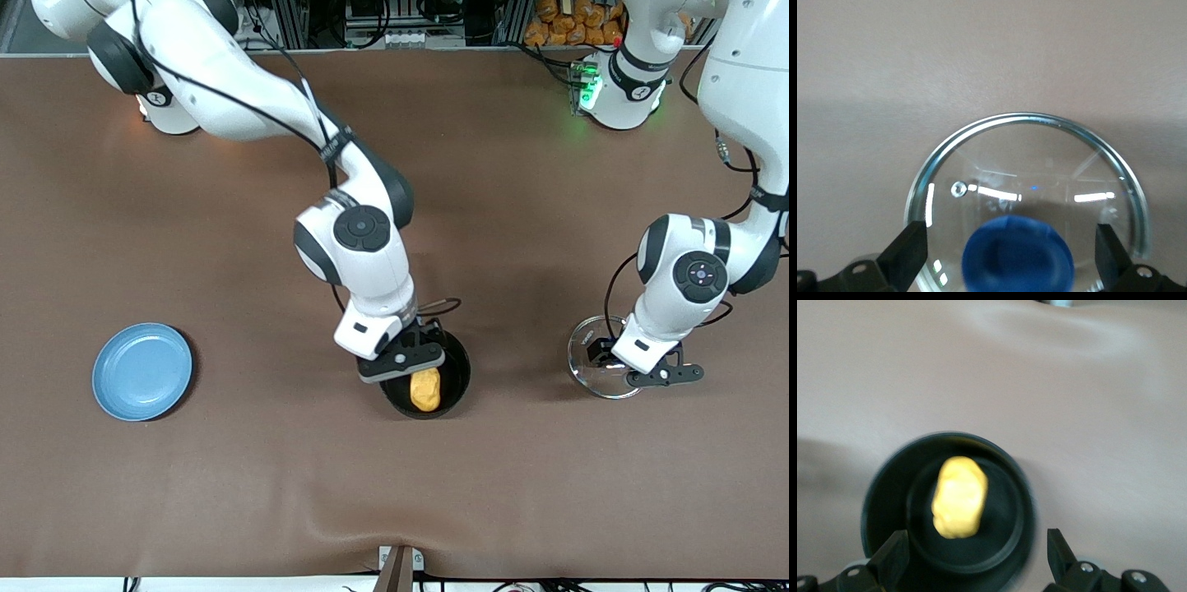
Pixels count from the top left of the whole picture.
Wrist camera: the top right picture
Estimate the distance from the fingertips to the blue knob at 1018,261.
0.5 in
